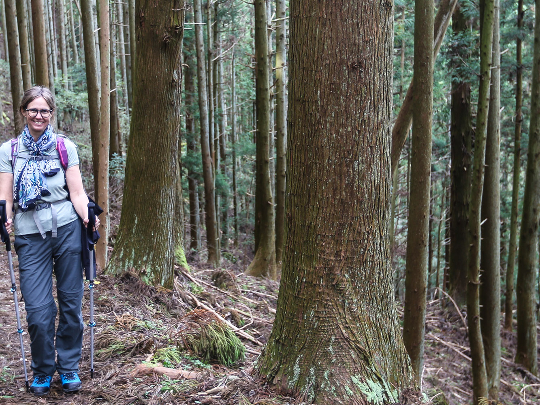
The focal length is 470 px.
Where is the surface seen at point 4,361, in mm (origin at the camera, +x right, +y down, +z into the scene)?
(-2336, 1401, 4005)

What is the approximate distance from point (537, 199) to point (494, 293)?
2705 millimetres

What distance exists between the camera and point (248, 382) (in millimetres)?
3212

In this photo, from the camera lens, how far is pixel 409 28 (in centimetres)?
1359

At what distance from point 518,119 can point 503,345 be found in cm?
585

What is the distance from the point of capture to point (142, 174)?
19.0 ft

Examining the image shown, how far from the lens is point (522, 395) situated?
29.6ft

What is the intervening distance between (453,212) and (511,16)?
6.33 metres

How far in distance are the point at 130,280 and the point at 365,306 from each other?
361 cm

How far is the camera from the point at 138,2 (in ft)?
18.4

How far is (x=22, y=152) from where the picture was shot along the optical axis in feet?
10.8

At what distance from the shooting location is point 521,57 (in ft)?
43.4

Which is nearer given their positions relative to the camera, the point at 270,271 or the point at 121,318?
the point at 121,318

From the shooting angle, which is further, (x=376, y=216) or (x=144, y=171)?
(x=144, y=171)

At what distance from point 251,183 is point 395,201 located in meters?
10.3

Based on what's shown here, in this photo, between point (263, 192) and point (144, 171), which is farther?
point (263, 192)

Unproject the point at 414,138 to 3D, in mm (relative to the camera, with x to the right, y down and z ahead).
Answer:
(1491, -666, 5012)

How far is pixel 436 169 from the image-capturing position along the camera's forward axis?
17.4 metres

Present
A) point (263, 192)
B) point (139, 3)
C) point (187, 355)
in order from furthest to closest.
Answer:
1. point (263, 192)
2. point (139, 3)
3. point (187, 355)

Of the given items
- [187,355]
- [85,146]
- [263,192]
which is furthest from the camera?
[85,146]

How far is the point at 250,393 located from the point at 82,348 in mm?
1853

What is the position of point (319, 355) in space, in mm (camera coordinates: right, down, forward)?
(307, 955, 2969)

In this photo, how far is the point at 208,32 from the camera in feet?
48.0
